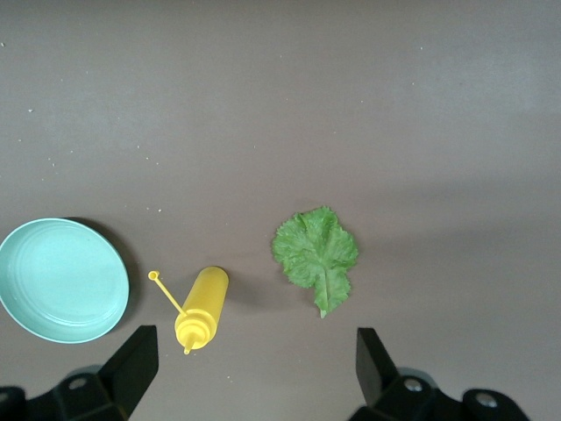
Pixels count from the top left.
As the crow flies, the mint green plate @ x=63, y=275 to the leaf @ x=316, y=252 is 0.39 metres.
The estimated width of the leaf @ x=316, y=252 is 0.11 metres.
Looking through the camera, the yellow squeeze bottle @ x=197, y=319 is about 0.38 metres away.
